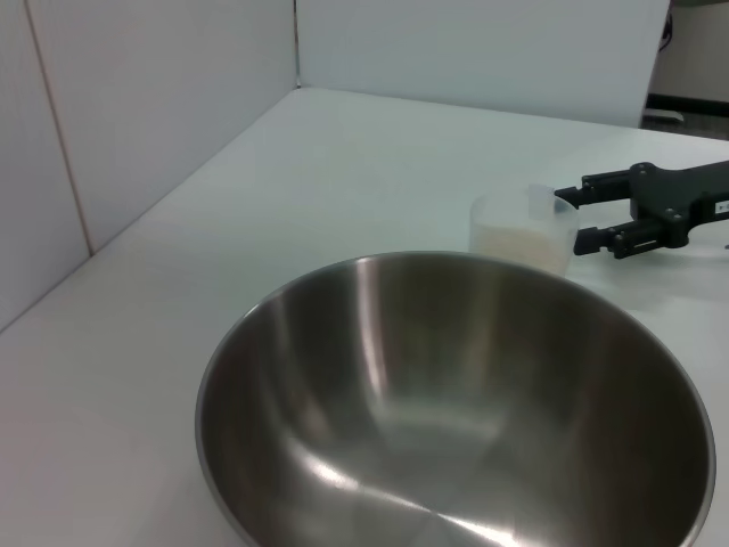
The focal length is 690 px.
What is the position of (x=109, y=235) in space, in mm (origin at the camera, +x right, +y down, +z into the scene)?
(-200, -33, 565)

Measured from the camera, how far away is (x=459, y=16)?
0.743m

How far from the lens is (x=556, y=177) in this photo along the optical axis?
65.4 cm

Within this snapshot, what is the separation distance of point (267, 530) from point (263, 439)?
0.044 meters

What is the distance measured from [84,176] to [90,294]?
89mm

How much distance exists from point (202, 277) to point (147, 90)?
167 millimetres

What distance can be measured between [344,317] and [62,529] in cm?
18.1

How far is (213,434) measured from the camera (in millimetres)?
298

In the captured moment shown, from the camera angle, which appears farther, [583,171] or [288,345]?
[583,171]

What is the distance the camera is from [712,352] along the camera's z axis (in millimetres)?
459

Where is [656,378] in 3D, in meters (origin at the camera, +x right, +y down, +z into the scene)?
(0.142, 0.049, 0.332)

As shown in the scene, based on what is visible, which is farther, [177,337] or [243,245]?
[243,245]

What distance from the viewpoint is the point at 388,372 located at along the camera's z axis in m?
0.407

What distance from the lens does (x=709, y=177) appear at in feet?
1.648

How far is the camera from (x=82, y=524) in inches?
14.07

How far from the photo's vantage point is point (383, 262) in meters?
0.392

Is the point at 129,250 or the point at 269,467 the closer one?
the point at 269,467

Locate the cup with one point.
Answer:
(522,231)

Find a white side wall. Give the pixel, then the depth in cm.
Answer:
(137, 125), 56.6 cm
